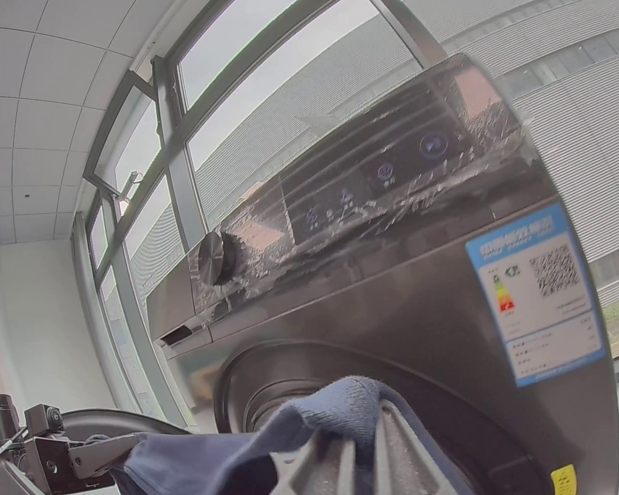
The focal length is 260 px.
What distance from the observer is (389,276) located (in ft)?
0.60

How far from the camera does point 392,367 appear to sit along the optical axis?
0.19 meters

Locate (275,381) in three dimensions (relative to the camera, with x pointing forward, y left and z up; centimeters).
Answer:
(27.8, 4.2, -15.0)

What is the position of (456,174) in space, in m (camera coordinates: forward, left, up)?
(0.142, -0.089, 0.047)

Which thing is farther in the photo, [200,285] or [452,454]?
[200,285]

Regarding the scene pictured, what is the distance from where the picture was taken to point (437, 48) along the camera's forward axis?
67.6cm

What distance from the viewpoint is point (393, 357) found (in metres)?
0.19

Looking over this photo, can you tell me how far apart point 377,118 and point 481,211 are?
0.10 meters

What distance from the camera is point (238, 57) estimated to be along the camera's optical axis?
4.210 ft

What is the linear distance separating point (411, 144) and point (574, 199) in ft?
2.73

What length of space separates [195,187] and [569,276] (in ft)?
5.78

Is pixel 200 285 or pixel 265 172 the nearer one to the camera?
pixel 200 285

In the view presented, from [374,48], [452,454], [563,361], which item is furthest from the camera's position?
[374,48]

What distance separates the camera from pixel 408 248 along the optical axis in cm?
17.1

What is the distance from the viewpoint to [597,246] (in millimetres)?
508

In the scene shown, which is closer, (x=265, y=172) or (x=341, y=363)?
(x=341, y=363)

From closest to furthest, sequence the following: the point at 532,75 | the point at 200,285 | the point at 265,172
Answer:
the point at 200,285, the point at 532,75, the point at 265,172

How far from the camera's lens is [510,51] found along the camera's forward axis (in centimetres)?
60.8

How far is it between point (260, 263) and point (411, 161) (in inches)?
6.36

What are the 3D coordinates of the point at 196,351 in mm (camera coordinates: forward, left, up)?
(358, 169, -147)

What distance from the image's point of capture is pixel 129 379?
2475 mm

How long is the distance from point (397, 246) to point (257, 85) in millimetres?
1441

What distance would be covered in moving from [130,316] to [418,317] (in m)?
2.84
